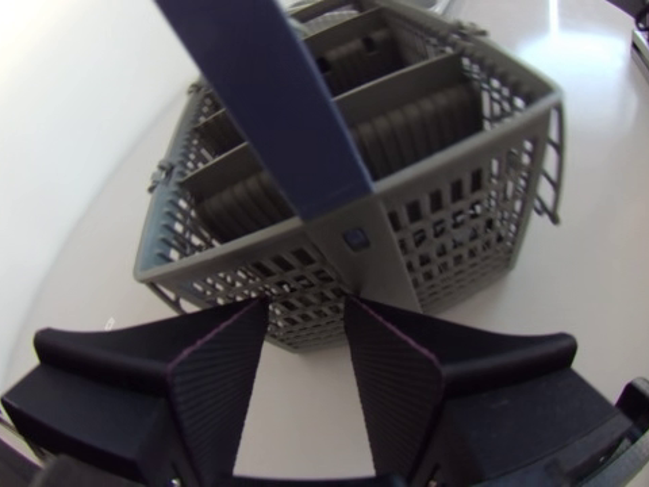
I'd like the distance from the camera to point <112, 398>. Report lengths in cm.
Maybe 3.4 cm.
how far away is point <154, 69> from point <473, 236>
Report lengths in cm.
Roughly 75.7 cm in a straight line.
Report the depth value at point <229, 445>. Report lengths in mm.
Close to 68 mm.
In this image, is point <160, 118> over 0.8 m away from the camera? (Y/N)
N
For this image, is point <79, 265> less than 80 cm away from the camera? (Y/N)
Y
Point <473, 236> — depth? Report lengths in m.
Roughly 0.126 m from the viewpoint.
